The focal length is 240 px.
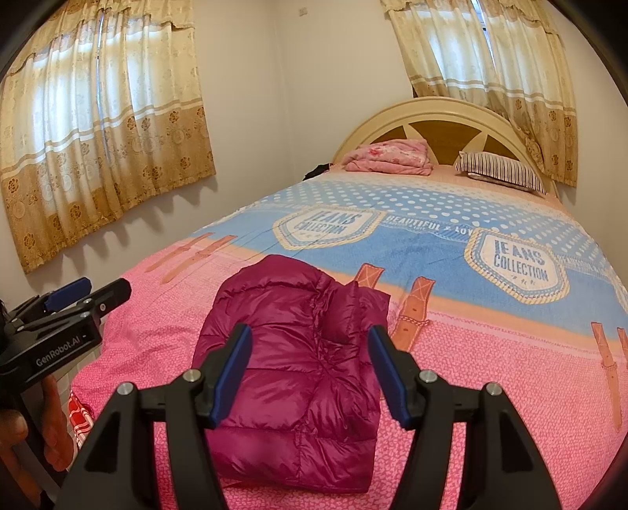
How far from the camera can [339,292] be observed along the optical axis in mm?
315

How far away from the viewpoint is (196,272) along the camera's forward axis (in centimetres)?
54.1

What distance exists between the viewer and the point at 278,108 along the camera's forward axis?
6.128ft

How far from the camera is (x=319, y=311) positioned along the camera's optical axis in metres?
0.304

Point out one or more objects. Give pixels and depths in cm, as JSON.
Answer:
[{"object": "folded magenta puffer jacket", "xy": [298, 369], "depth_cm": 22.7}]

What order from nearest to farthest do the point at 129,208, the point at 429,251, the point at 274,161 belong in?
the point at 429,251 < the point at 129,208 < the point at 274,161

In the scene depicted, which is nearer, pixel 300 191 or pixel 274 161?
pixel 300 191

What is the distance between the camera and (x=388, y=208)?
75.3 cm

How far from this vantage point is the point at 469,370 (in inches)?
9.52

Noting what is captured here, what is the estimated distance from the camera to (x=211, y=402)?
65 mm

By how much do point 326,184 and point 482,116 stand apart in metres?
1.236

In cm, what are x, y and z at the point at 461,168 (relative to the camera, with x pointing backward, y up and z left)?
(-111.7, 58.6, -90.1)

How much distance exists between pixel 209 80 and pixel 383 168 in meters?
1.413

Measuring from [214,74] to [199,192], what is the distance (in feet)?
3.122

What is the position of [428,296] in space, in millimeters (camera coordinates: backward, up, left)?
(-374, -47, -206)

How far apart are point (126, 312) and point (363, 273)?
0.534 metres

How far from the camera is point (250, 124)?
1701mm

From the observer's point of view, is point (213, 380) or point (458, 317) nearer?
point (213, 380)
